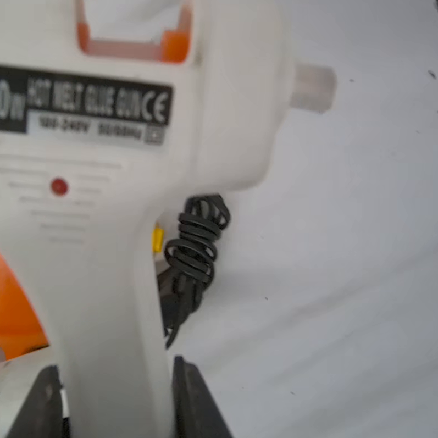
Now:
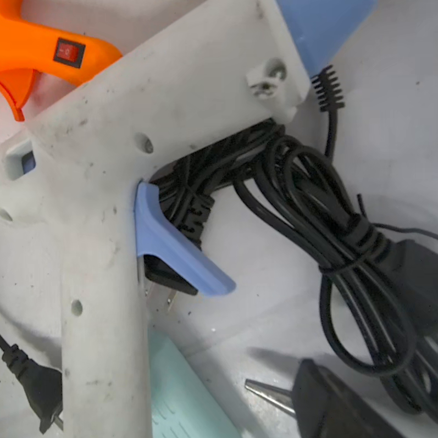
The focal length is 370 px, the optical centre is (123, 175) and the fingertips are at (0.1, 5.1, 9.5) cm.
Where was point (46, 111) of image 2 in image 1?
out of view
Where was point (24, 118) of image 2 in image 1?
out of view
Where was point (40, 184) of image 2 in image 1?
out of view
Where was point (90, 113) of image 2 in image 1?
[3, 389]
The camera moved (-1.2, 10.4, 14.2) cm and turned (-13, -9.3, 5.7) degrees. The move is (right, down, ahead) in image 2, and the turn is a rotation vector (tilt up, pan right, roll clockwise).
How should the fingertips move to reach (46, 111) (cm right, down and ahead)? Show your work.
Same point in image 1: out of view, so can't triangulate
Depth by eye ≈ 15.0 cm
Right of the camera ≈ -3.1 cm
Down from the camera ≈ -2.4 cm
Offset = (right, down, depth) - fingertips = (-3.1, -2.4, 15.0) - (0.1, 5.1, 9.5) = (-3.2, -7.5, 5.5) cm
Between the fingers? no
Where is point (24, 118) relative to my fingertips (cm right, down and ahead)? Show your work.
Same point in image 1: out of view, so can't triangulate
Depth by eye ≈ 20.3 cm
Right of the camera ≈ -5.4 cm
Down from the camera ≈ -2.9 cm
Offset = (right, down, depth) - fingertips = (-5.4, -2.9, 20.3) - (0.1, 5.1, 9.5) = (-5.5, -8.0, 10.8) cm
Between the fingers? no
